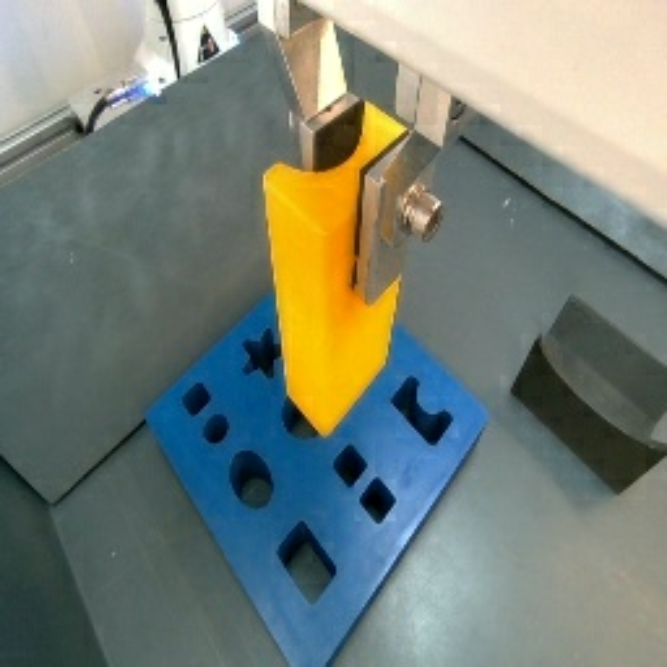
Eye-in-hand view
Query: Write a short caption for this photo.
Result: A robot gripper holds a yellow block above a blue shape-sorting board.
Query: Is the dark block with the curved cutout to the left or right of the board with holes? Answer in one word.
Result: Right
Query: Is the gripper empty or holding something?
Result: The gripper is holding something between its metal fingers.
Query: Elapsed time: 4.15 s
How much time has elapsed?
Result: The elapsed time is 4.15 s.
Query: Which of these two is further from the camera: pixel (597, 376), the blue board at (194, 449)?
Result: It would be pixel (597, 376).
